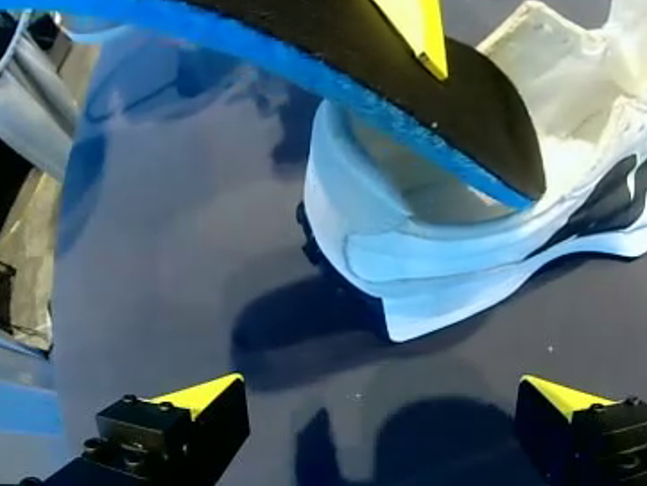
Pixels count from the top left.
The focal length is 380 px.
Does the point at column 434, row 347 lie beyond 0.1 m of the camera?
Yes.
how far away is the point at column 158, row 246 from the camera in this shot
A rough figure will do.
Its depth is about 0.27 m.
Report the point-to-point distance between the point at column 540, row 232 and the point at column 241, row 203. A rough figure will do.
Around 0.20 m.
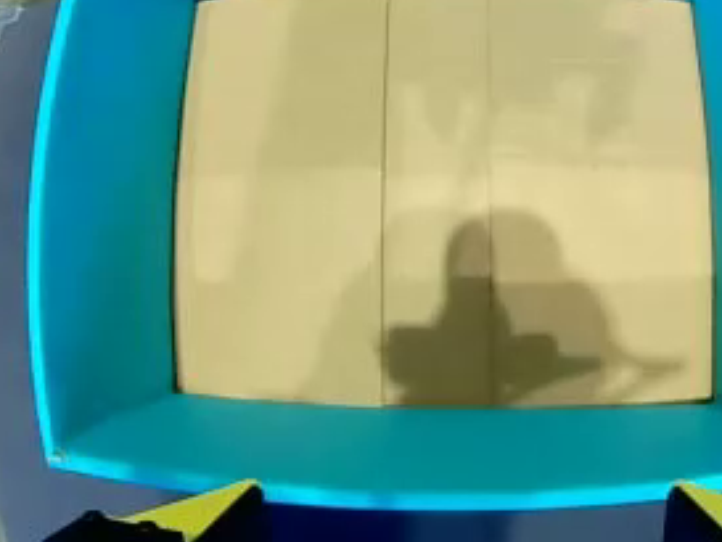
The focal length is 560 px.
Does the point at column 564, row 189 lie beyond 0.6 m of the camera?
No.
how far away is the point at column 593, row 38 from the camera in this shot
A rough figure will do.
Its depth is about 0.32 m.
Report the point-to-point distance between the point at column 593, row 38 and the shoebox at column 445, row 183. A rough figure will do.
Around 0.14 m.
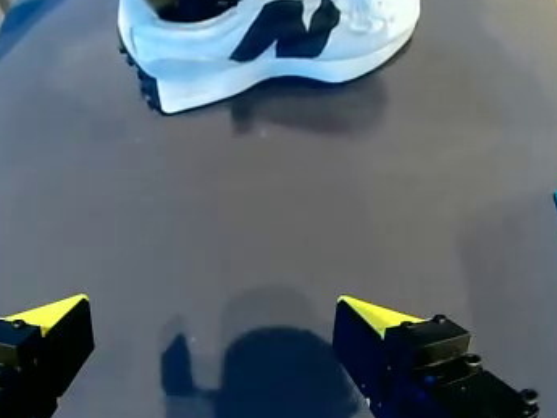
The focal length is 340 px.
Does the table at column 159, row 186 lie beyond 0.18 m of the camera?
Yes.
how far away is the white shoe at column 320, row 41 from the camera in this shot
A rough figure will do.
Its depth is about 0.25 m.
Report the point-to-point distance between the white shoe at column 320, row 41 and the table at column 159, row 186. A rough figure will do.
Around 0.18 m.
